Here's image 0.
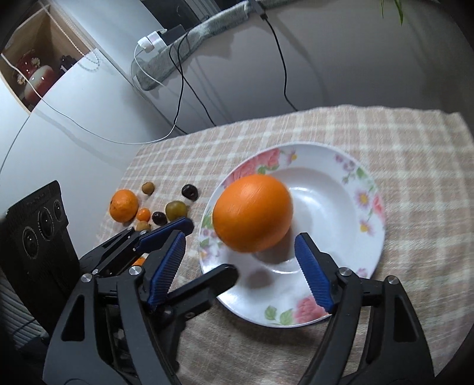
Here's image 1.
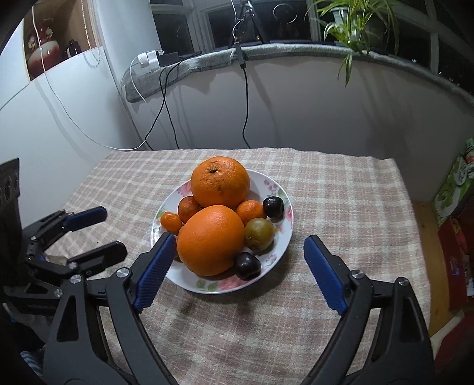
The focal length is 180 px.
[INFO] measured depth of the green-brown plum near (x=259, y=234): 6.8 inches
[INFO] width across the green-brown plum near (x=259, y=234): 1.3 inches
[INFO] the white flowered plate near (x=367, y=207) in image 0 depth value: 4.8 inches
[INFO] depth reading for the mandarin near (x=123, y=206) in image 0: 12.3 inches
